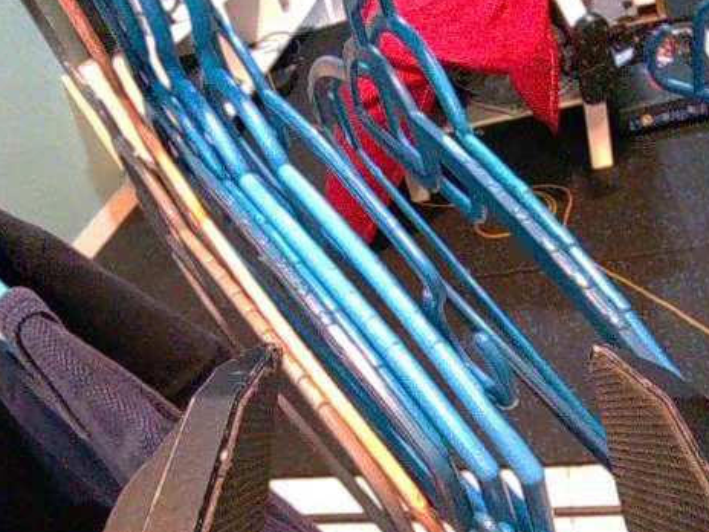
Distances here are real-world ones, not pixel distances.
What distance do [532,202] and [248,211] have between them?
0.086m

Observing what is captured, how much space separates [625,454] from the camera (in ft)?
0.313

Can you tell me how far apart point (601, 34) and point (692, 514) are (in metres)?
1.105

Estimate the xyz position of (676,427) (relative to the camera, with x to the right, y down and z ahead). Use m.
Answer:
(0.043, 0.022, 0.080)

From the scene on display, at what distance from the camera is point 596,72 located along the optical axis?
3.466ft

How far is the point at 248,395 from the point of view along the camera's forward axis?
0.090 metres

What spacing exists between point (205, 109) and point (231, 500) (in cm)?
15.8

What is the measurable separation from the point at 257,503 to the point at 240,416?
0.045ft

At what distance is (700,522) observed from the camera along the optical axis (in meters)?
0.071

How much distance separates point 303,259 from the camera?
0.177 m

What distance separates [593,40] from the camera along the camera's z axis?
1029 mm

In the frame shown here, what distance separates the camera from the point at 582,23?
3.344ft

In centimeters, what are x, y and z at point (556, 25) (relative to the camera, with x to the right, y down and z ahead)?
(35.9, -42.7, 108.8)

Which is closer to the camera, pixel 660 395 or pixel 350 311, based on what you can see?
pixel 660 395

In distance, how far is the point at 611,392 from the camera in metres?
0.100

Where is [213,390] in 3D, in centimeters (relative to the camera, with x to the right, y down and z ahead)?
(-2.0, 1.8, 8.9)

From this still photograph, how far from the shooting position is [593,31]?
1.024 m

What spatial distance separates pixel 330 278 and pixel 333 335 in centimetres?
1.6

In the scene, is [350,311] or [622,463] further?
[350,311]
